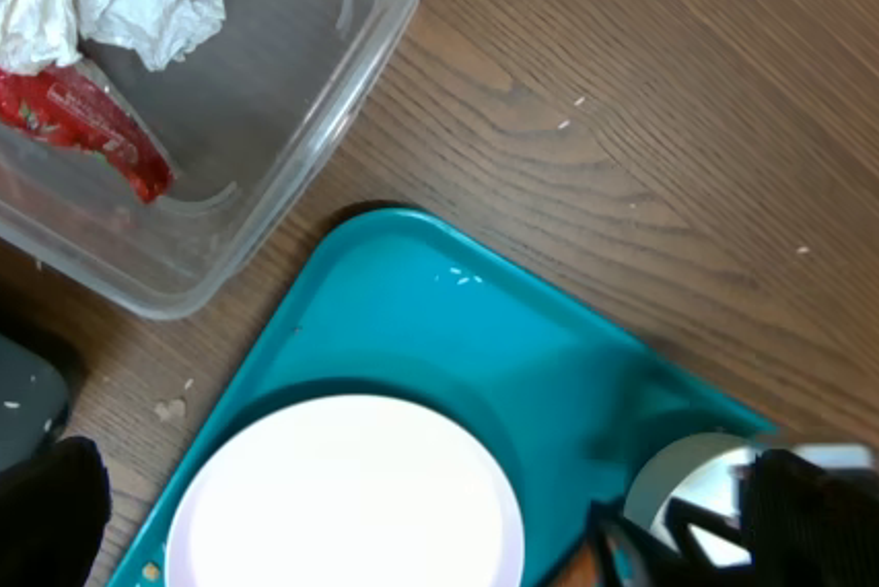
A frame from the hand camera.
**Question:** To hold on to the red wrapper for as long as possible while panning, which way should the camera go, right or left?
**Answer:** left

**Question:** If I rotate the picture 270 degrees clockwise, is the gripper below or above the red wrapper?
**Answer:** above

